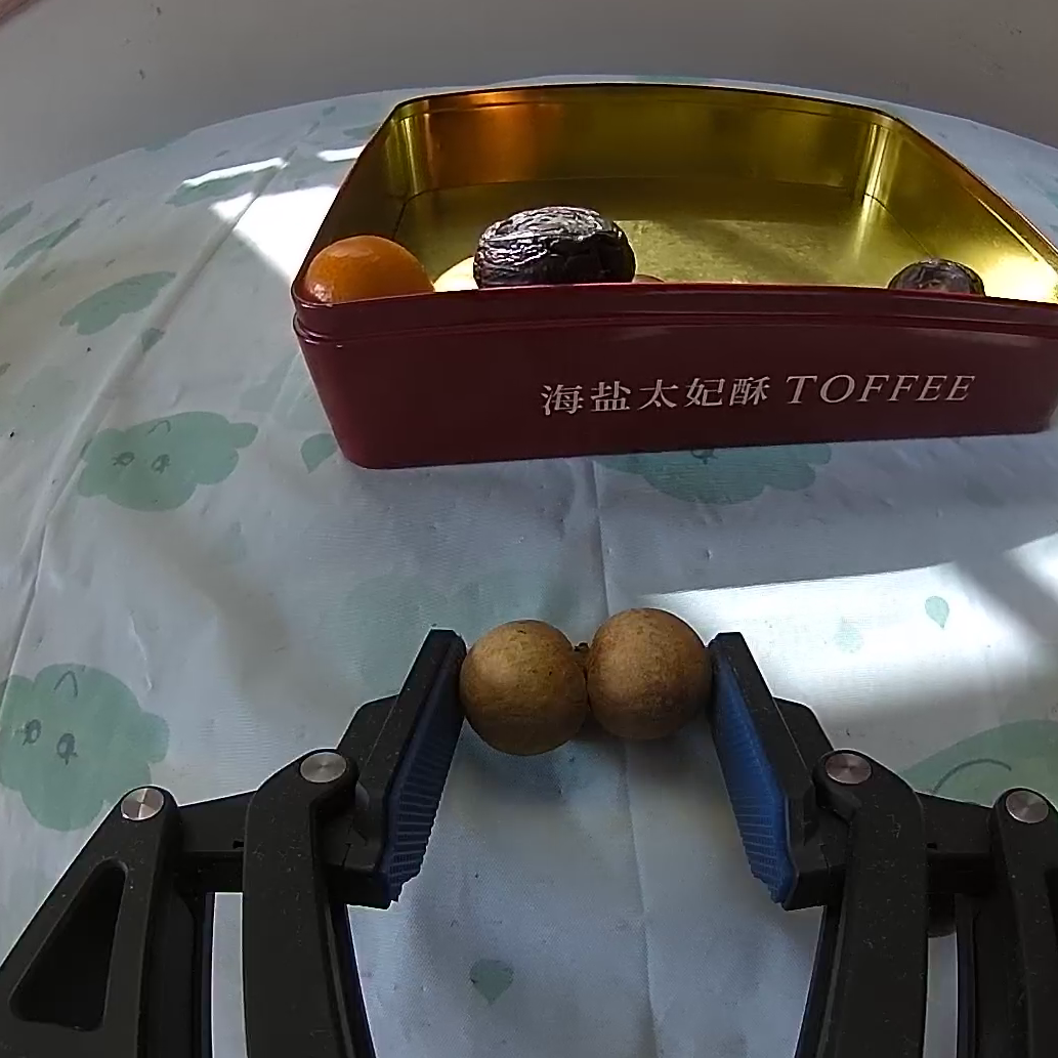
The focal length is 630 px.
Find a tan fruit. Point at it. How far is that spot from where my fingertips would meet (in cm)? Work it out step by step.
Where the fingertips would meet: at (582, 646), depth ~ 13.1 cm
Tan fruit: at (519, 674), depth ~ 10.4 cm
Forward = object depth - fingertip depth = 10.4 - 13.1 = -2.7 cm
Right of the fingertips ~ -1.1 cm
Down from the fingertips ~ -0.2 cm
Distance = sqrt(forward**2 + right**2 + down**2) = sqrt((-2.7)**2 + (-1.1)**2 + (-0.2)**2) = 2.9 cm
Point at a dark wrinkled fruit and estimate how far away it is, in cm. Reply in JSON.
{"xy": [559, 244], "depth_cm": 13.0}
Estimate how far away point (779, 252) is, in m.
0.238
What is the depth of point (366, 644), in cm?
13.0
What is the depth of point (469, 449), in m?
0.159
